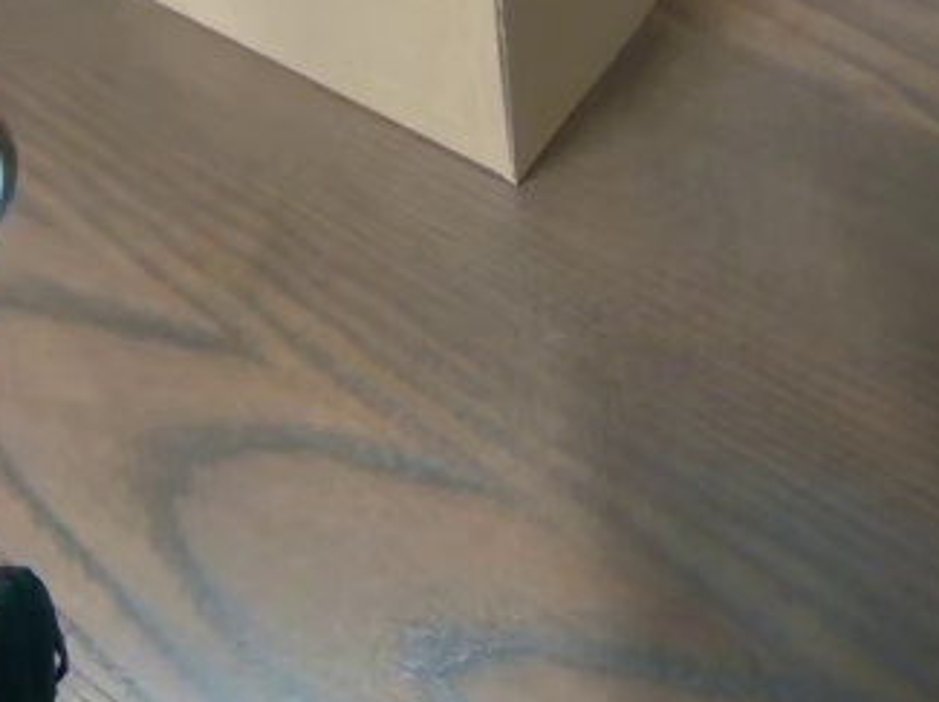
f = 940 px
Question: To avoid the box at (x=466, y=30), does the gripper go right or left?
Answer: right

Question: Which vertical image direction should the gripper follow to keep its distance from the box at (x=466, y=30)?
Answer: down

Question: Does moving the gripper forward 40 centimeters result in the fingertips passing the box at (x=466, y=30)?
Answer: yes

